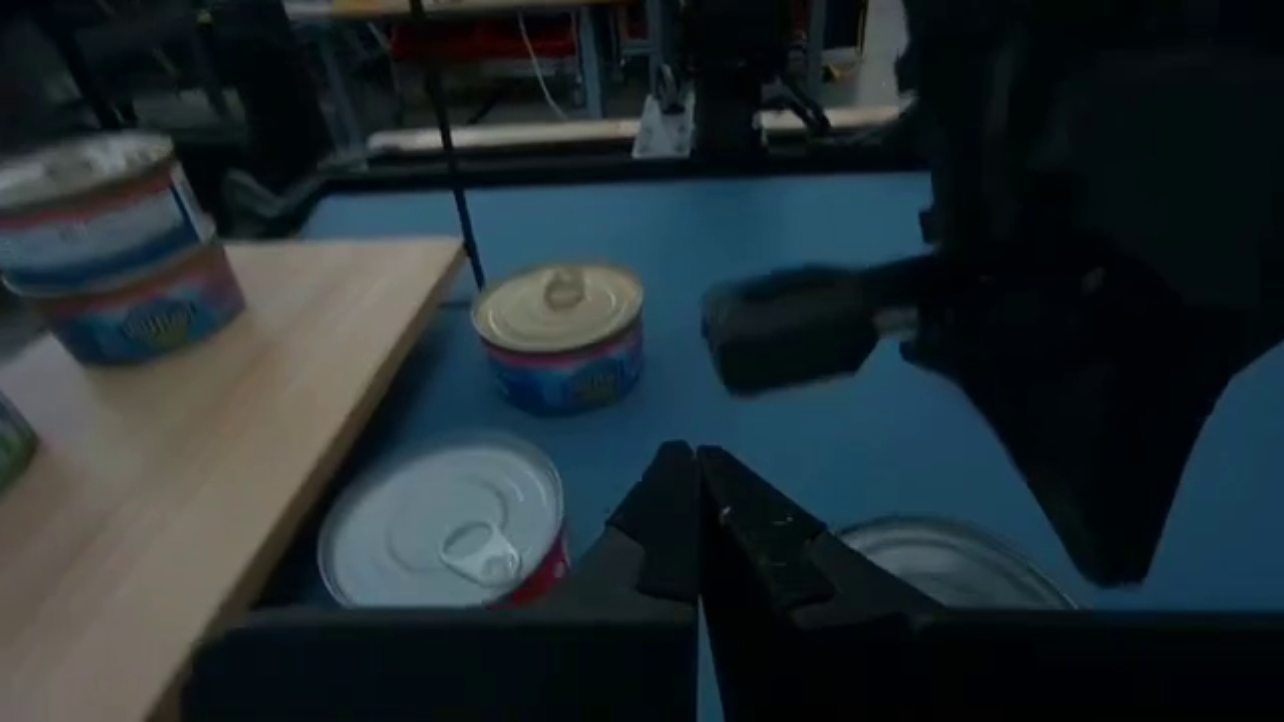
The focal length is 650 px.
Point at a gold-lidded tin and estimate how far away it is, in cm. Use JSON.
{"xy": [554, 317], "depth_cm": 31.6}
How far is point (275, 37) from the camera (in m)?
1.193
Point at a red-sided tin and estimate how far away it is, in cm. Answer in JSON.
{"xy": [444, 530], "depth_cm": 22.8}
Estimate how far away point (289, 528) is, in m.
0.226
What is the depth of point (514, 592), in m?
0.208
